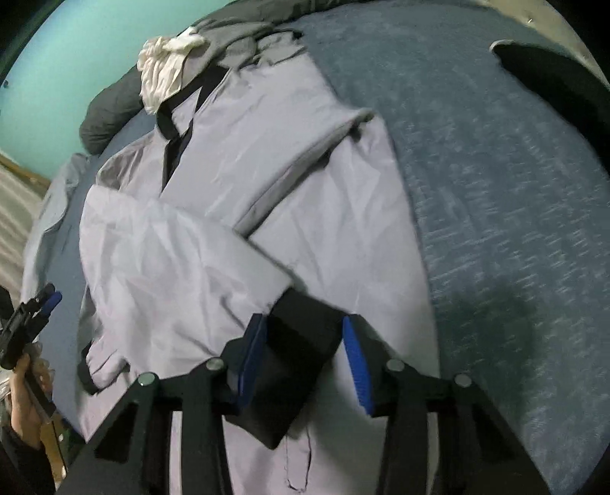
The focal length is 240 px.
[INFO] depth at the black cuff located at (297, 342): 11.7 centimeters
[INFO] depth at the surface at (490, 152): 13.6 centimeters
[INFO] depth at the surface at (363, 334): 9.6 centimeters
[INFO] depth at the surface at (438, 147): 16.1 centimeters
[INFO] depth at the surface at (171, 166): 28.5 centimeters
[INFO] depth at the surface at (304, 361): 11.4 centimeters
